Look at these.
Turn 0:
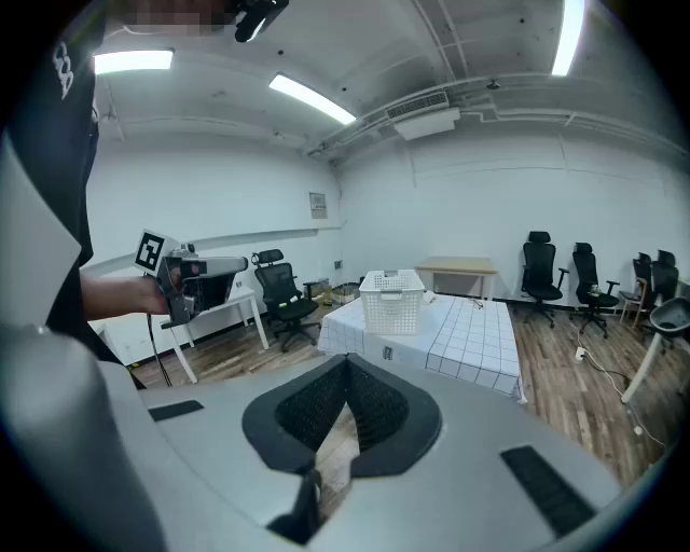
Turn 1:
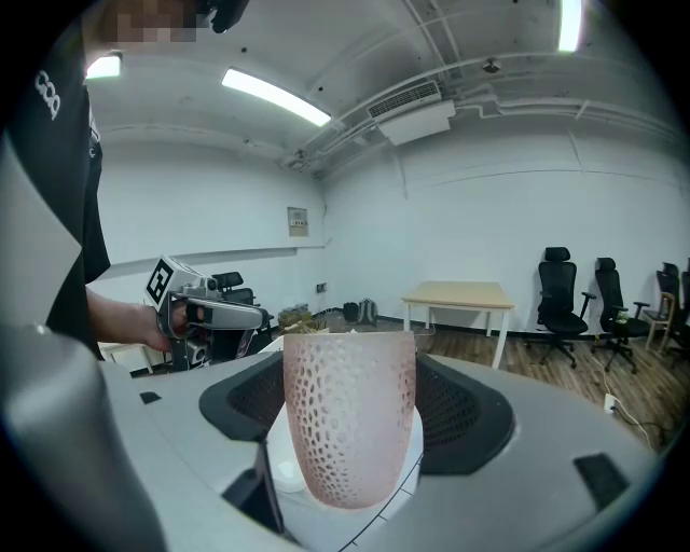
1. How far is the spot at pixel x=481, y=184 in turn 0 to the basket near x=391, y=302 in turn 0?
2.79 m
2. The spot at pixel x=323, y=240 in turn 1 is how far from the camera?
3.42 m
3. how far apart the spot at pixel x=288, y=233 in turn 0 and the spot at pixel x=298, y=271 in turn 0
0.75 m
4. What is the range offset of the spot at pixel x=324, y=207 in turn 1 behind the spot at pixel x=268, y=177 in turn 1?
0.96 m
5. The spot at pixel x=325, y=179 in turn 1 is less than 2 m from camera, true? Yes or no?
no
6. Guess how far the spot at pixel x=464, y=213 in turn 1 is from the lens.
1.82 m
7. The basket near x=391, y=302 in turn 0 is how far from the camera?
0.62 m
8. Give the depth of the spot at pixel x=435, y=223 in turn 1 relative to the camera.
2.11 m
